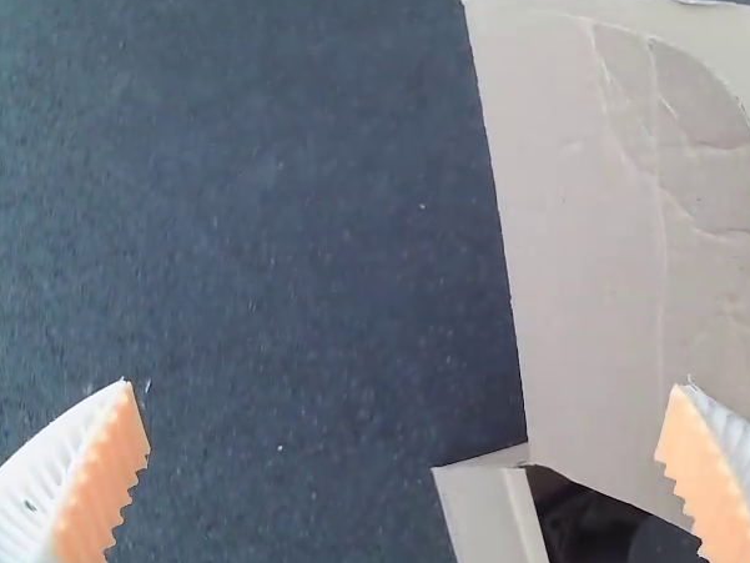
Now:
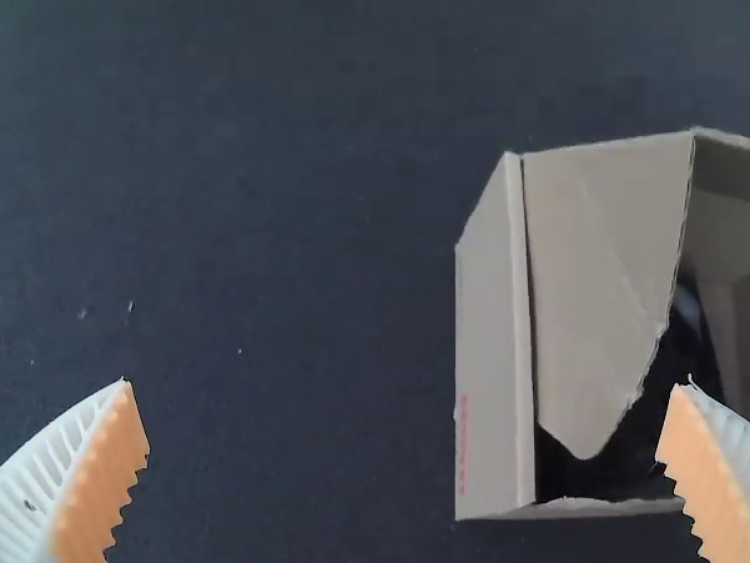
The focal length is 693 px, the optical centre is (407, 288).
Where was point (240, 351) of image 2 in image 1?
[276, 445]
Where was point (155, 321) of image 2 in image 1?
[173, 401]
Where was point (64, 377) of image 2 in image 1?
hidden
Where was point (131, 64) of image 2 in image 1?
[148, 55]
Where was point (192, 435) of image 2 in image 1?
[219, 539]
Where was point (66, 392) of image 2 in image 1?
hidden
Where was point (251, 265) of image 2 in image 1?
[292, 338]
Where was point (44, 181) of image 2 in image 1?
[36, 206]
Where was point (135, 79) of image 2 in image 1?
[152, 76]
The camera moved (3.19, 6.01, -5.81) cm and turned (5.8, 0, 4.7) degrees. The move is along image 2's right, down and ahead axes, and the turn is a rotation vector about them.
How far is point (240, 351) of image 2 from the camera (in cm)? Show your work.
In image 1: (276, 445)
Lens distortion: small
With the camera's turn undone = (276, 445) rotated by (-5.8, 0, -4.7) degrees = (289, 531)
Parallax in y = 531 - 351 = 180 px
Pixels from centre = 531 - 288 = 243 px
Depth = (focal length * move down - pixels from centre * move ahead) / parallax = (693 * 6.01 - 243 * (-5.81)) / 180 = (4164.93 - (-1411.83)) / 180 = 5576.76 / 180 = 31.0 cm
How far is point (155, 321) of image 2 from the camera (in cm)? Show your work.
In image 1: (173, 401)
Lens distortion: too large to triangulate
Estimated depth: about 30.1 cm
